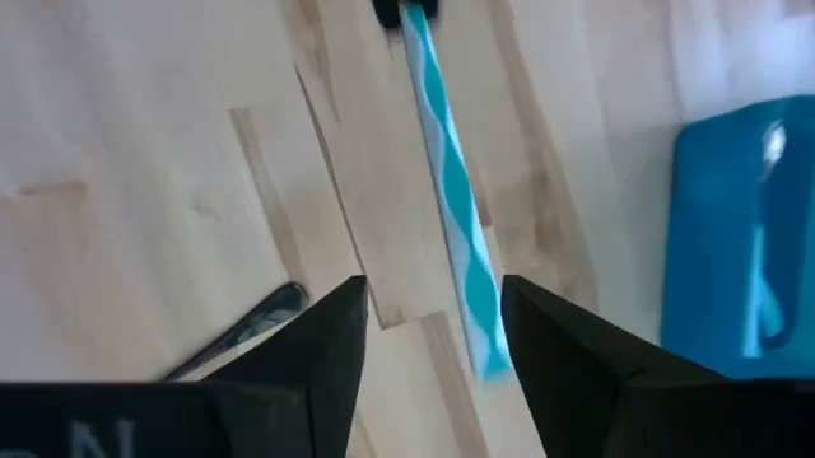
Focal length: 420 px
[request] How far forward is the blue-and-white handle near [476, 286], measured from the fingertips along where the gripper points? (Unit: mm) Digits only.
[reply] 20
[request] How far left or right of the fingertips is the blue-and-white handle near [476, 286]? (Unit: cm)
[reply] 1.2 to the right
